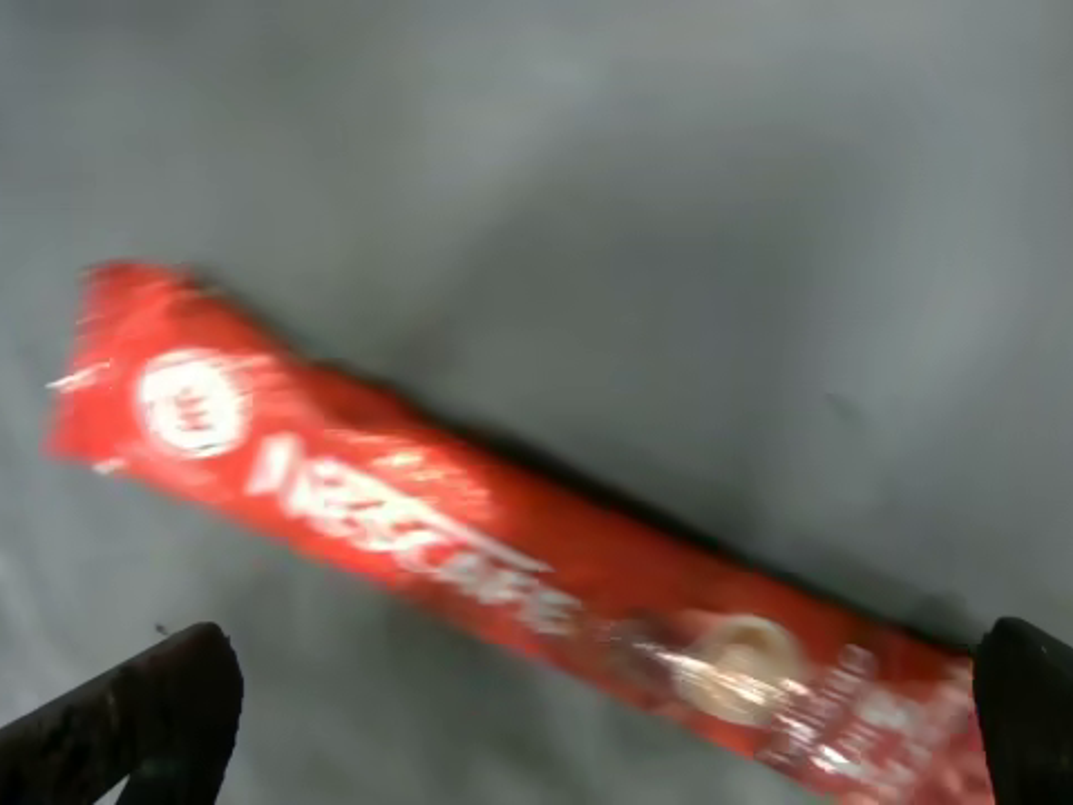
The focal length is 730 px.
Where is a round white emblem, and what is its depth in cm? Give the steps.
Pixel: (197, 403)
Endpoints: (191, 349), (191, 459)
Apparent size = 459 - 349 = 110 px
Real size ~ 1.6 cm
Depth = focal length * real size / apparent size = 730 * 1.6 / 110 = 10.6 cm
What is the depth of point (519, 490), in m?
0.102
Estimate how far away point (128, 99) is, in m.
0.097
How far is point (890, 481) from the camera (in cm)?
10.8
